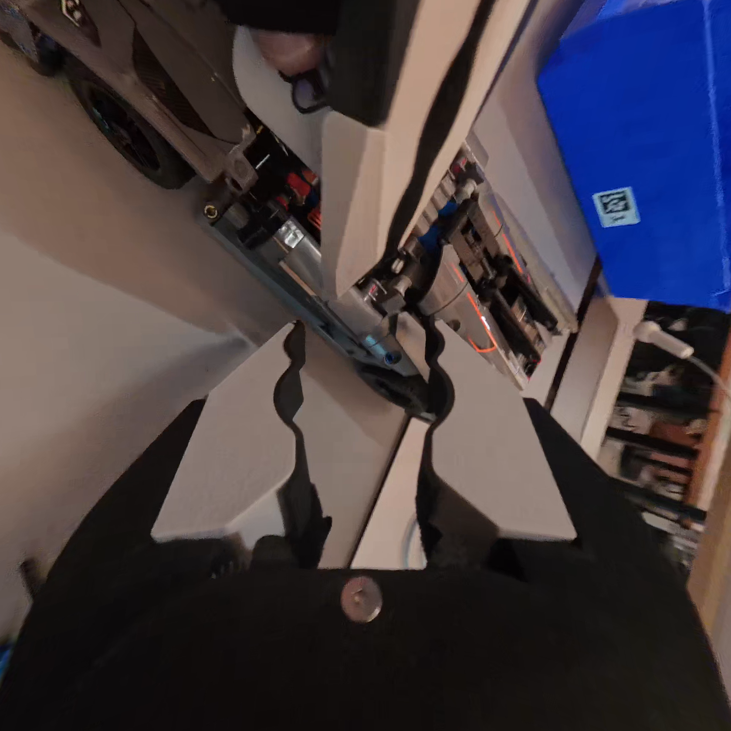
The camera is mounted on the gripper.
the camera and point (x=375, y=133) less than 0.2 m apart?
Yes.
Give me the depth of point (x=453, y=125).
0.105 m.
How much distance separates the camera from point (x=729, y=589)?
0.140 m.
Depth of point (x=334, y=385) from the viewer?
0.208 m.
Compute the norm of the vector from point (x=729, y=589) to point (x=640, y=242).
0.312 m.
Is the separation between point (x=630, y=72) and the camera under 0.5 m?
Yes.
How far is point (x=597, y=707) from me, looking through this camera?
0.041 m.
